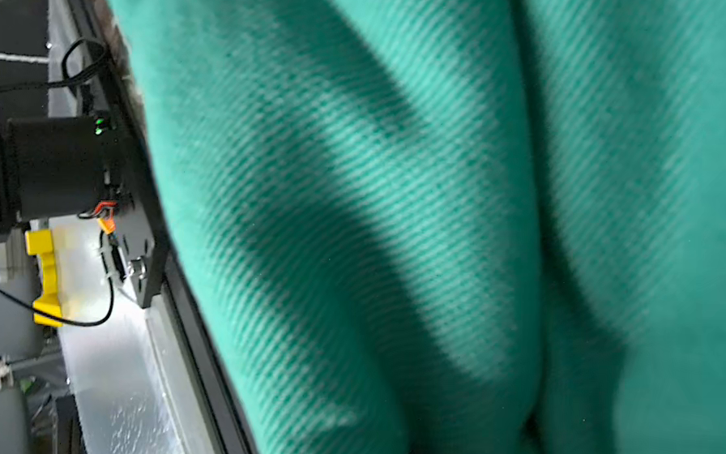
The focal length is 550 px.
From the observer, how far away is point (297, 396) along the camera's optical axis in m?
0.08

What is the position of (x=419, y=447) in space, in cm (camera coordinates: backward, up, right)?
(-8.9, -3.2, 0.9)

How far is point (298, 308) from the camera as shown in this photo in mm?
79

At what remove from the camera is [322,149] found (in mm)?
75

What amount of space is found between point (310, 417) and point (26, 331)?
1467mm

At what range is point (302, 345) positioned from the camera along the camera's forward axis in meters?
0.08

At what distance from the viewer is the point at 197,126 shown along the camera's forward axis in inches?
2.95

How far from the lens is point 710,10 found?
54 millimetres

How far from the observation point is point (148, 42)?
0.245 ft

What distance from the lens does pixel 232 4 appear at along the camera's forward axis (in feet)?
0.23

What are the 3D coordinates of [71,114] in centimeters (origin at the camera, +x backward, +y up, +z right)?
(-38.1, 7.5, -20.8)

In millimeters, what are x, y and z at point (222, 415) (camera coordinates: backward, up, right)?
(-270, -83, -68)

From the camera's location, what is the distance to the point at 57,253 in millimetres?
652

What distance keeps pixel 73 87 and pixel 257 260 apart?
1.199ft
